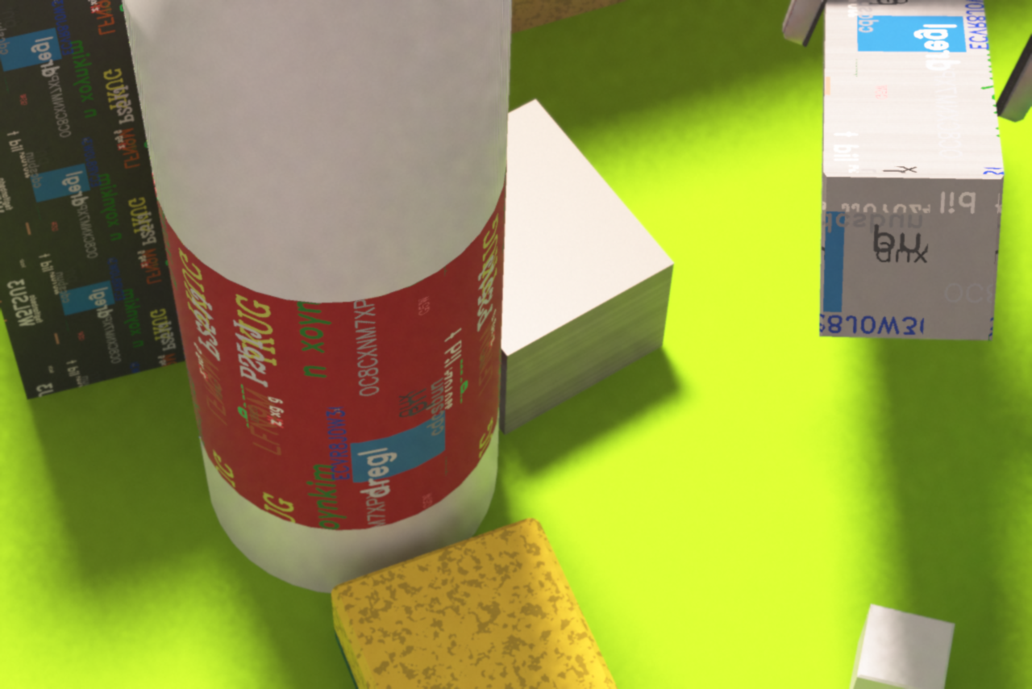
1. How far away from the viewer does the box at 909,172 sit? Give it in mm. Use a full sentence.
The box at 909,172 lies at roughly 558 mm from the camera.
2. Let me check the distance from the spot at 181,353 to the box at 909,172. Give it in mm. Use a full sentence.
The distance of the spot at 181,353 from the box at 909,172 is about 269 mm.
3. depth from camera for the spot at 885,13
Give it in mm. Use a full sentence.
The range from the camera to the spot at 885,13 is 635 mm.
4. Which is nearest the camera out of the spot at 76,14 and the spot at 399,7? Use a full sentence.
Comparing the spot at 76,14 and the spot at 399,7, the smaller distance from the camera belongs to the spot at 399,7.
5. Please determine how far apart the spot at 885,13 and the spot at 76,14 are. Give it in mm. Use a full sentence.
distance from the spot at 885,13 to the spot at 76,14 is roughly 212 mm
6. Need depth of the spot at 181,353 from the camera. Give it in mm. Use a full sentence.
The scene depth at the spot at 181,353 is 738 mm.
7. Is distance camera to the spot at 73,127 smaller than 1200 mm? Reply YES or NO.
YES
